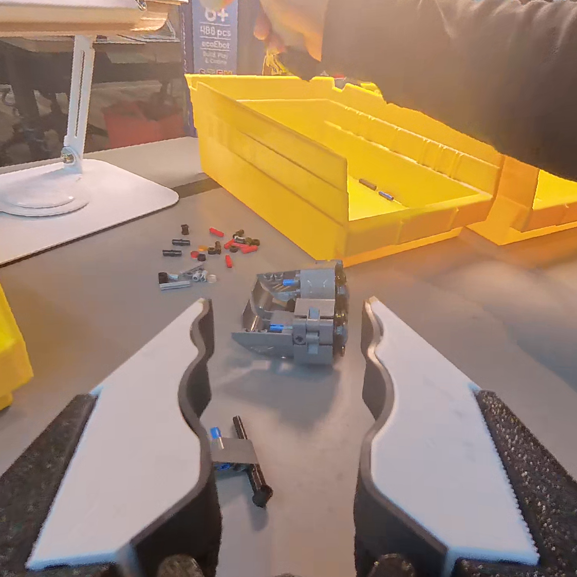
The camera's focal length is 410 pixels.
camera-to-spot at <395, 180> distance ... 0.535 m.
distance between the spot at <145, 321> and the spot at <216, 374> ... 0.074 m.
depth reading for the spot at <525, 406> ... 0.262 m.
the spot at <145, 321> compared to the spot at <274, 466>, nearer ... The spot at <274, 466>.
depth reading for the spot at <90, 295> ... 0.315 m.
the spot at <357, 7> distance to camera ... 0.370 m.
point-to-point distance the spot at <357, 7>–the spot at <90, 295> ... 0.312 m.
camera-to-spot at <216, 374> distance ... 0.259 m.
